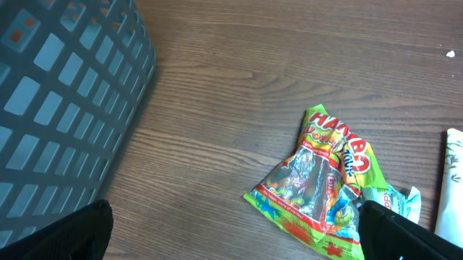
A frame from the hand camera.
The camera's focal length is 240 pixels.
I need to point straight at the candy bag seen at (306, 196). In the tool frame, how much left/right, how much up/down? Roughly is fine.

Right by 8 centimetres, down by 11 centimetres

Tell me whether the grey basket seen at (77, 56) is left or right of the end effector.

Left

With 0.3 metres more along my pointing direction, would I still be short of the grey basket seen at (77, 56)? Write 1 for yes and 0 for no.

0

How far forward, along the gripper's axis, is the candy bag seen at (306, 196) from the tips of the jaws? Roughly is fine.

14 centimetres

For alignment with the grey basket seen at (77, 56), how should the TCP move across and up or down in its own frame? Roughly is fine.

Left by 13 centimetres, up by 4 centimetres

